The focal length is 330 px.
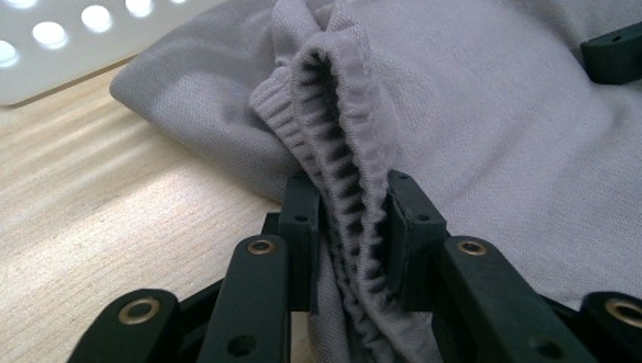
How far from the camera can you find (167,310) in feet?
0.191

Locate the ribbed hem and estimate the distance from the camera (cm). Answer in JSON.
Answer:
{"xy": [341, 144], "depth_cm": 9.2}

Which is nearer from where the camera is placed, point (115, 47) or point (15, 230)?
point (15, 230)

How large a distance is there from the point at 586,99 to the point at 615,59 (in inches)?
0.66

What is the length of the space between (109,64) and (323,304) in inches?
4.78

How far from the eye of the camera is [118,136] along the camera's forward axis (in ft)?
0.388

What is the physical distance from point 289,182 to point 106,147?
7.2 centimetres

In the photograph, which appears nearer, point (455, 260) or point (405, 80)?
point (455, 260)

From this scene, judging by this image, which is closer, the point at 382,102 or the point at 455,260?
the point at 455,260

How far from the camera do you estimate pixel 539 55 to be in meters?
0.143

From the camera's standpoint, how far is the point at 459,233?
0.099 metres

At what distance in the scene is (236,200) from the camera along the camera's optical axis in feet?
0.331

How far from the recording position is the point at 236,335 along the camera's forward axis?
0.050m

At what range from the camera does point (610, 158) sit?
0.403 ft

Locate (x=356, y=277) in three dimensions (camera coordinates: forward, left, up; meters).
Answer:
(0.086, -0.009, -0.025)

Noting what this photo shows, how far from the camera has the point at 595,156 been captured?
0.403 feet

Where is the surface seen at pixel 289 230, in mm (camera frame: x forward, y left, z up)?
(75, 7, -11)

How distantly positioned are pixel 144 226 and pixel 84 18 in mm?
72
